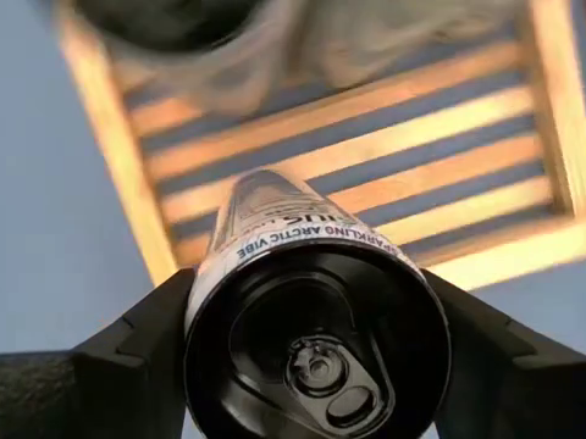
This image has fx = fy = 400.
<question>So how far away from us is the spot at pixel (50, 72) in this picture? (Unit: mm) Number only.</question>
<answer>216</answer>
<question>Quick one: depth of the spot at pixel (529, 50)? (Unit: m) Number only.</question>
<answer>0.221</answer>
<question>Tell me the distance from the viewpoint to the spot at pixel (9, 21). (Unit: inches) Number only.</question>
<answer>8.3</answer>
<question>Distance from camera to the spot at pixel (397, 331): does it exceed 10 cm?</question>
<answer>No.</answer>
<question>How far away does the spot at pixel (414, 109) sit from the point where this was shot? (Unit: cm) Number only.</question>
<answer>22.4</answer>
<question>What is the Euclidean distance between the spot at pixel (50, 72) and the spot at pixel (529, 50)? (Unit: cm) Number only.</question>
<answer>26.5</answer>
